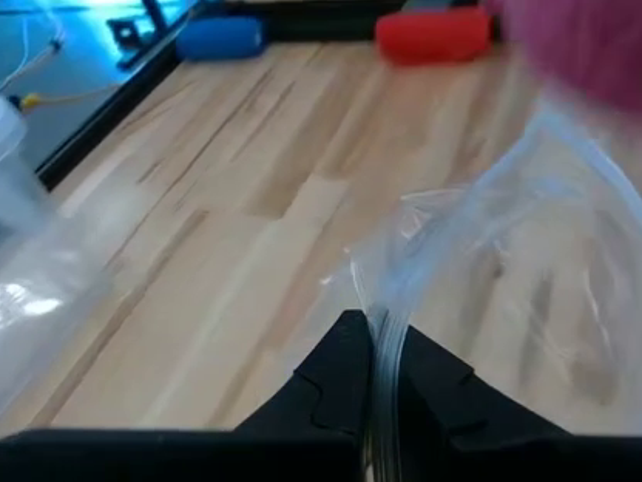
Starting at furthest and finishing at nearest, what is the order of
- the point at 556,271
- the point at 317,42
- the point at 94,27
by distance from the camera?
the point at 94,27 > the point at 317,42 > the point at 556,271

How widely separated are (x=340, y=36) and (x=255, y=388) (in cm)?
45.0

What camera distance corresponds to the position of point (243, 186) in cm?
45.5

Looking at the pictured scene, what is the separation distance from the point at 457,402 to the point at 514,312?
0.832ft

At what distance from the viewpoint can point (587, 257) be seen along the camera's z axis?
0.312 metres

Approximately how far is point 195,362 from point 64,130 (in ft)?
1.229

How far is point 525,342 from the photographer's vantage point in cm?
28.6

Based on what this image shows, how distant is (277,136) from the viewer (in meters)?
0.496

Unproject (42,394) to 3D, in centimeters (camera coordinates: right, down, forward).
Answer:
(-19.8, 10.9, 34.4)

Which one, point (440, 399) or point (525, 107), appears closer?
point (440, 399)

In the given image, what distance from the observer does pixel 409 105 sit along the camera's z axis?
1.584 feet

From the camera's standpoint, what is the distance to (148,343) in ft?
1.164

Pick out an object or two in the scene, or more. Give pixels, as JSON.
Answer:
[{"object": "crumpled clear plastic wrapper", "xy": [534, 289]}]

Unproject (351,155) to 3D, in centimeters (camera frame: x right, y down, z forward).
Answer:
(2.7, -7.7, 45.1)

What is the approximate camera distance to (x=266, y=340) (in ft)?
1.099

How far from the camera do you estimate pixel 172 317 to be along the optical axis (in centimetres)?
36.6

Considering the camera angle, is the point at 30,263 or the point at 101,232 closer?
the point at 30,263

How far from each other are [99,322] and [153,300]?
0.148 ft
